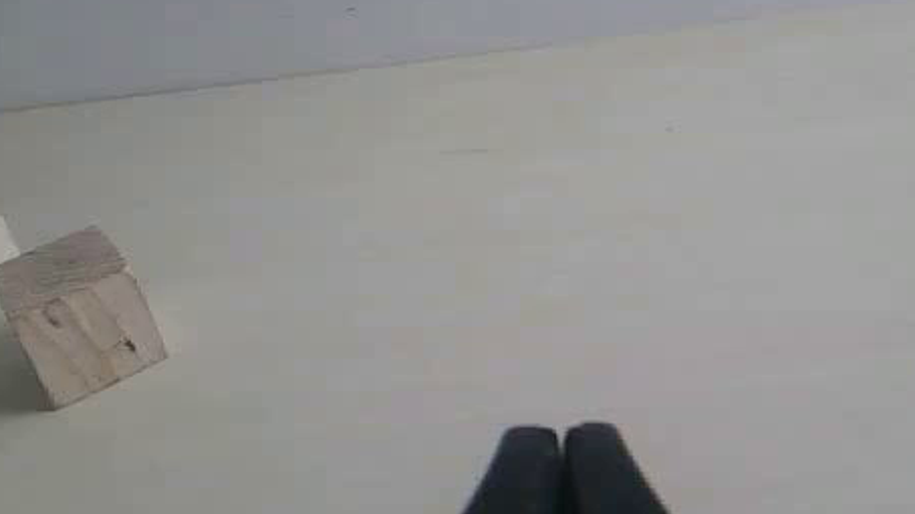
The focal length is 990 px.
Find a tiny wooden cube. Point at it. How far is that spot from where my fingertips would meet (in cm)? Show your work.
Where the fingertips would meet: pixel (561, 503), depth ≈ 12.0 cm
Tiny wooden cube: pixel (71, 297), depth ≈ 40.3 cm
Forward = object depth - fingertip depth = 40.3 - 12.0 = 28.3 cm
Right of the fingertips ≈ -19.4 cm
Down from the fingertips ≈ -0.4 cm
Distance = sqrt(forward^2 + right^2 + down^2) = sqrt(28.3^2 + (-19.4)^2 + (-0.4)^2) = 34.3 cm
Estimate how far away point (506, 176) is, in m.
0.54
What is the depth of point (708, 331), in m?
0.41
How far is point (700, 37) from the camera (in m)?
0.67
